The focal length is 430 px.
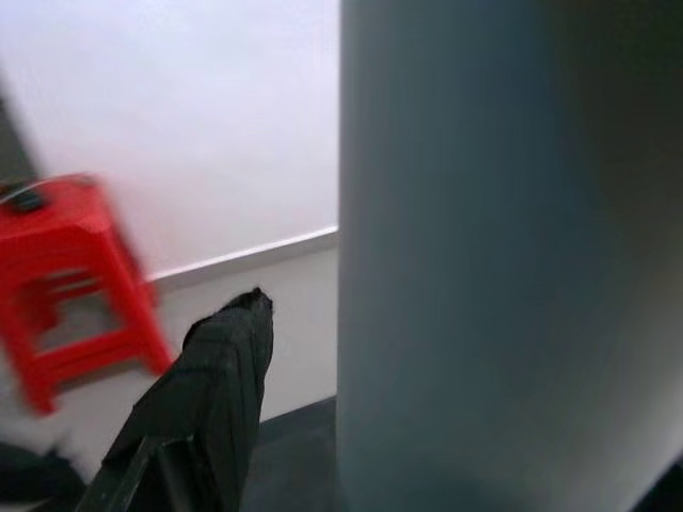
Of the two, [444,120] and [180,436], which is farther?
[180,436]

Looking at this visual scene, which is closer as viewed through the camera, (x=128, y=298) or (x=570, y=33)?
(x=570, y=33)

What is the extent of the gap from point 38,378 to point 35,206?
366 mm

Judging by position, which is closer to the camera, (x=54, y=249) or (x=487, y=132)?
(x=487, y=132)

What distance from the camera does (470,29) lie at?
0.038 meters

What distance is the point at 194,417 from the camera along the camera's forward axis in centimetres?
6.4

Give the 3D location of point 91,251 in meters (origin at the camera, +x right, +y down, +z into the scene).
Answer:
(-0.470, -0.002, 0.814)

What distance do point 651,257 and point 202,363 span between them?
0.064 metres

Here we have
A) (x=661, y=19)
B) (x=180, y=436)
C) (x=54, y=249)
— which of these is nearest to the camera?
(x=661, y=19)

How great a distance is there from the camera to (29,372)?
34.30 inches

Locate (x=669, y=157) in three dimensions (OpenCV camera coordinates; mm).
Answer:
(29, -8, 38)

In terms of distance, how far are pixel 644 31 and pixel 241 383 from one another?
7.3 centimetres

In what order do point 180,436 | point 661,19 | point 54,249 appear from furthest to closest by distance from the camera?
1. point 54,249
2. point 180,436
3. point 661,19

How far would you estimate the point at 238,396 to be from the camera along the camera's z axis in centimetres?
7.6

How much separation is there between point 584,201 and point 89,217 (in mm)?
915

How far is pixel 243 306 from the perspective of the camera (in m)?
0.095

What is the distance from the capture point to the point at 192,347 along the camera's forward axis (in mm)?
77

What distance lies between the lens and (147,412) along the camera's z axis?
0.065m

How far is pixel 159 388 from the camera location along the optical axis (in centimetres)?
6.9

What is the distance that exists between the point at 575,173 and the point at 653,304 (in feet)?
0.057

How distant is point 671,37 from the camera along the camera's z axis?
0.112 feet

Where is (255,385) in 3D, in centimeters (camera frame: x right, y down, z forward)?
(-1.6, 2.6, 8.4)
